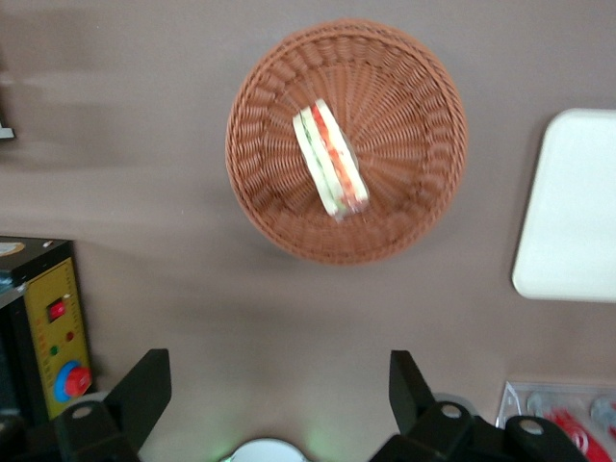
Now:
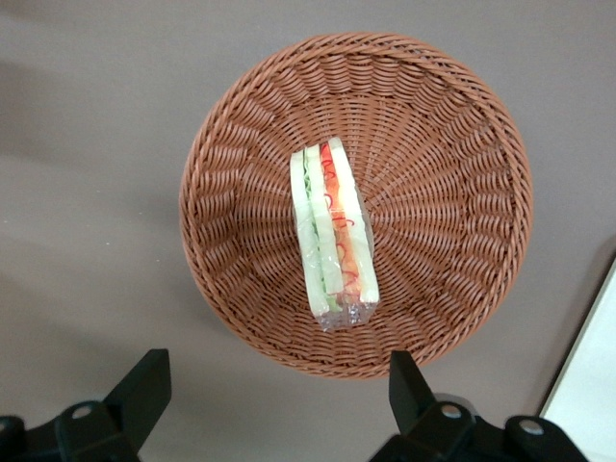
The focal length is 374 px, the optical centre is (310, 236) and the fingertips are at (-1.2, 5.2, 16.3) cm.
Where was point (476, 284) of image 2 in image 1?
[441, 178]
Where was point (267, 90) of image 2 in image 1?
[266, 79]
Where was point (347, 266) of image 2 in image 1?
[343, 180]
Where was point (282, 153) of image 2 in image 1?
[286, 119]
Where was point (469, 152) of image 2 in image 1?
[415, 85]
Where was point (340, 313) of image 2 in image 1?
[345, 210]
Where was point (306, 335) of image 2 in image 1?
[332, 242]
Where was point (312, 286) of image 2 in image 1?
[325, 198]
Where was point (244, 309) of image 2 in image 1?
[286, 232]
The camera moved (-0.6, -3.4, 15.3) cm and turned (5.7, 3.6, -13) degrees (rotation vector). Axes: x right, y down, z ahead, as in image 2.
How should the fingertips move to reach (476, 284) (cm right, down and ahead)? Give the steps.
Same point in image 1: (441, 178)
Lens distortion: small
Corrected for the turn = (441, 178) rotated by (-5.7, -3.6, 13) degrees = (420, 244)
Parallax in x = 420 - 476 = -56 px
Pixels from centre = 420 - 310 = 110 px
Depth = (focal length · move right - pixels from centre · move ahead) / parallax = (374 · (-0.6) - 110 · 15.3) / (-56) = (-224.4 - 1683) / (-56) = -1907.4 / (-56) = 34.1 cm
Right of the camera ≈ 15.3 cm
Down from the camera ≈ 4.4 cm
Offset = (right, down, depth) - fingertips = (15.3, 4.4, 34.1) - (-1.2, 5.2, 16.3) = (16.5, -0.8, 17.8) cm
Between the fingers? no
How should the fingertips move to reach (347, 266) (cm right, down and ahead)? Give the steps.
Same point in image 1: (343, 180)
Lens distortion: small
Corrected for the turn = (343, 180) rotated by (-5.7, -3.6, 13) degrees = (327, 224)
Parallax in y = 224 - 266 = -42 px
Pixels from centre = 224 - 236 = -12 px
Depth = (focal length · move down - pixels from centre · move ahead) / parallax = (374 · (-3.4) - (-12) · 15.3) / (-42) = (-1271.6 - (-183.6)) / (-42) = -1088 / (-42) = 25.9 cm
Right of the camera = (x - centre x) · depth / focal length = (347 - 310) · 25.9 / 374 = 2.6 cm
Down from the camera = (y - centre y) · depth / focal length = (266 - 236) · 25.9 / 374 = 2.1 cm
Offset = (right, down, depth) - fingertips = (2.6, 2.1, 25.9) - (-1.2, 5.2, 16.3) = (3.8, -3.1, 9.6) cm
Between the fingers? no
